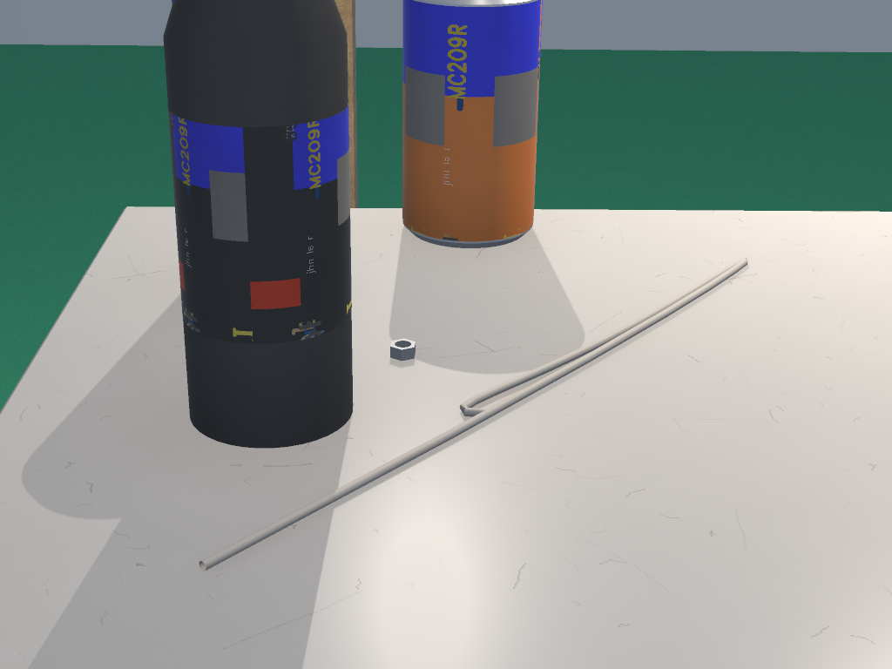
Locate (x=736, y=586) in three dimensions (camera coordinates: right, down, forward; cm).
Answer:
(8.6, 7.5, 40.3)

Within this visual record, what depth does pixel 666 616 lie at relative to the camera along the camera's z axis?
38.9 cm

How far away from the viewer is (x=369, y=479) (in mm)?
454

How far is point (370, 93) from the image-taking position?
13.864 ft

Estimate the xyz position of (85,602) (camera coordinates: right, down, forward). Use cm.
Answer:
(-10.3, 7.7, 39.2)

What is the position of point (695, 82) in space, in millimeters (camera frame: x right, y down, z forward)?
(809, -817, 4423)

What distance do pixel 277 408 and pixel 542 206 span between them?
2.798m

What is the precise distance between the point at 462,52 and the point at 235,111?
215 millimetres

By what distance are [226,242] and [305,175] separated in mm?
34

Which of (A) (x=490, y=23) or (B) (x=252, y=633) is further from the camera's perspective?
(A) (x=490, y=23)

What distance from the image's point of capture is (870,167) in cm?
356.8

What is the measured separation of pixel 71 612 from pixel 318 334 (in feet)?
0.424

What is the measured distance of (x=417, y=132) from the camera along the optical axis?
65.0cm

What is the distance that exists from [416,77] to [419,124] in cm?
2.2

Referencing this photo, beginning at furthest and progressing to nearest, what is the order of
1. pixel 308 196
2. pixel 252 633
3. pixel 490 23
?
pixel 490 23, pixel 308 196, pixel 252 633

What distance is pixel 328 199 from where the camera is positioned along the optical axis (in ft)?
1.487

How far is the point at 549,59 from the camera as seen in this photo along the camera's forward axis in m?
4.701

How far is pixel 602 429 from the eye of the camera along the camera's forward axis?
1.618ft

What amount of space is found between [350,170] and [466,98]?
139.5cm

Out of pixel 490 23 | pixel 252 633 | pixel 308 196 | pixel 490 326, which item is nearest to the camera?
pixel 252 633

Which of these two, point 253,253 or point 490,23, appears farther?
point 490,23

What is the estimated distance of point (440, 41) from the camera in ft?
2.047

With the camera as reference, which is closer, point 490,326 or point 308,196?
point 308,196
